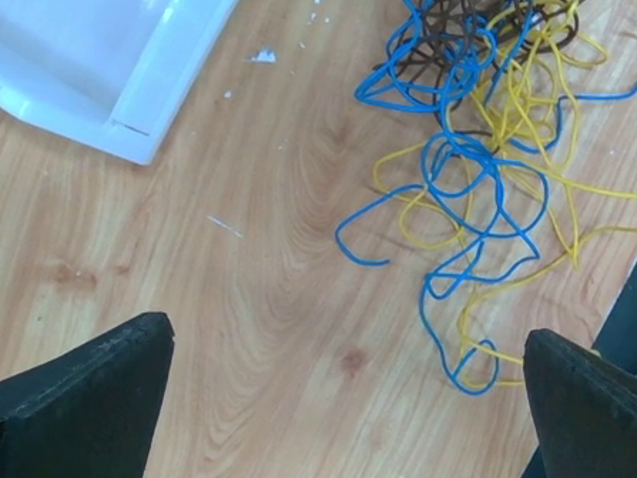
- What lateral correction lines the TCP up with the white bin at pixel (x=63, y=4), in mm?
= 158 to the left
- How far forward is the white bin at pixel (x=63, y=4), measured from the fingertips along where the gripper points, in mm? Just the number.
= 232
